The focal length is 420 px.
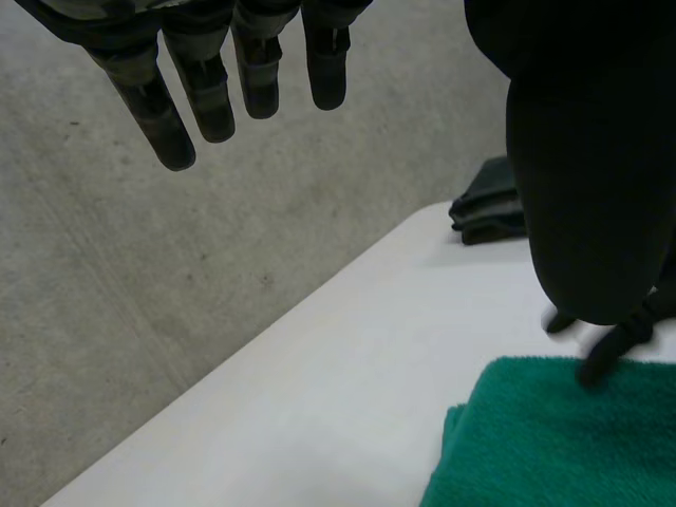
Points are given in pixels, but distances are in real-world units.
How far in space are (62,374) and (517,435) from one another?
1.929 ft

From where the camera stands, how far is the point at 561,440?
0.233 metres

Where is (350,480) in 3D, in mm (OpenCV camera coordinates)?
(9, 182, 337)

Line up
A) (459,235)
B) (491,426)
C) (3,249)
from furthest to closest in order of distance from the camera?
1. (459,235)
2. (3,249)
3. (491,426)

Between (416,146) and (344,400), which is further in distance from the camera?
(416,146)

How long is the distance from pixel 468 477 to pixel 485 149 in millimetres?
1081

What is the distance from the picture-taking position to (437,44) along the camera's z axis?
1.054m

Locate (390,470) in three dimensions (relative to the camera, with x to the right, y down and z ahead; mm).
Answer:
(41, 169, 327)

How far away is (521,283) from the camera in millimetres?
486

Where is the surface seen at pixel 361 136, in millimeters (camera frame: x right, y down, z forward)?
(49, -261, 898)

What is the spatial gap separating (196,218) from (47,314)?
0.250m

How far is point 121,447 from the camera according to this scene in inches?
23.22

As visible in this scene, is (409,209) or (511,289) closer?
(511,289)

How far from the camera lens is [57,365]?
565 mm

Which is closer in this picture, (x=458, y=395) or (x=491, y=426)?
(x=491, y=426)

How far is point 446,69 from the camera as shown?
1.071 meters

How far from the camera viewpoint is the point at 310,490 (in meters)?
0.347

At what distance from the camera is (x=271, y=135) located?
77.0cm

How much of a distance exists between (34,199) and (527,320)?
635 mm

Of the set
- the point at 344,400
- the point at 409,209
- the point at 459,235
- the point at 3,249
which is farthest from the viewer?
the point at 409,209

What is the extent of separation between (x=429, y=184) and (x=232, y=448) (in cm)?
76.6

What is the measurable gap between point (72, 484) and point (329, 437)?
1.350 ft

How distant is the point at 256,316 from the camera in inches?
29.20
